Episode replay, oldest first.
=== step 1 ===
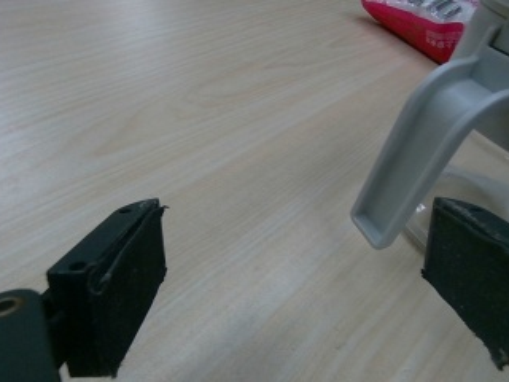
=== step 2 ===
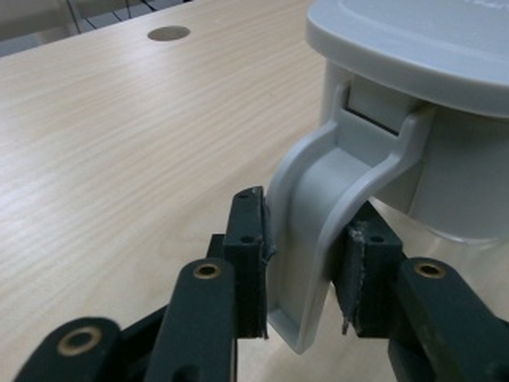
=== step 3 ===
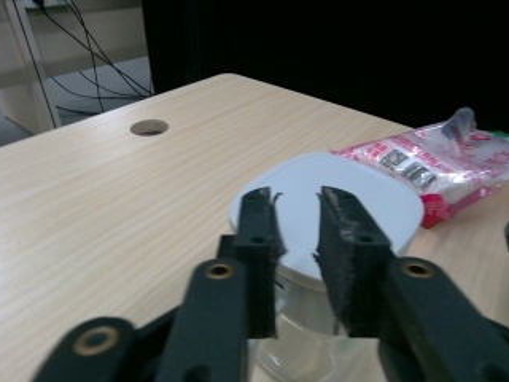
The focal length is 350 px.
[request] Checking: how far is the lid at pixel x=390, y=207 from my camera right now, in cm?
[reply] 16.1
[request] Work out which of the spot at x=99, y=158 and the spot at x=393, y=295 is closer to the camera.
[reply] spot at x=393, y=295
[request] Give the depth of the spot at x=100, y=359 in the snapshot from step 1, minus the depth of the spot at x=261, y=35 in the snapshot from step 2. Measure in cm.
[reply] -32.7
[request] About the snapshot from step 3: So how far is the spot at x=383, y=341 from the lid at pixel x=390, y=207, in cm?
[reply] 9.8
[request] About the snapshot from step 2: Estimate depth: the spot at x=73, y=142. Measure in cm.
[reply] 25.5
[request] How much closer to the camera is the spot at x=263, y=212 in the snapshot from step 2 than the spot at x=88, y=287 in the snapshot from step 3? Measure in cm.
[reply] 16.5
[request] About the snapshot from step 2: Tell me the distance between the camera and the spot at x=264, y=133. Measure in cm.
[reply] 25.1
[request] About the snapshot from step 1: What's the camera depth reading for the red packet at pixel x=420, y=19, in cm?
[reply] 32.3
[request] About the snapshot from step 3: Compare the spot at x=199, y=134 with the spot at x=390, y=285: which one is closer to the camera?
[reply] spot at x=390, y=285
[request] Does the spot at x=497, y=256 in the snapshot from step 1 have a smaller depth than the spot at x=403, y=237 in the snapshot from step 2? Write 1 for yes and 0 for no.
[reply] 1
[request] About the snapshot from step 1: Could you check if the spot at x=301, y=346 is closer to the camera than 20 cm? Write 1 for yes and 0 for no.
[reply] 1
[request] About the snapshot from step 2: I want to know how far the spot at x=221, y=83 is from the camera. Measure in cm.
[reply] 31.1
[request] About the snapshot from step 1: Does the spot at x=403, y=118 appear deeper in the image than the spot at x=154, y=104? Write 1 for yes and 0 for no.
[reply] 0
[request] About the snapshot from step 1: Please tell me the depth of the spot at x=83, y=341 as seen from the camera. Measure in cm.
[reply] 6.5
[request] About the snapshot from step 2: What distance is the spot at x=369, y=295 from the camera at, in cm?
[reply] 7.7
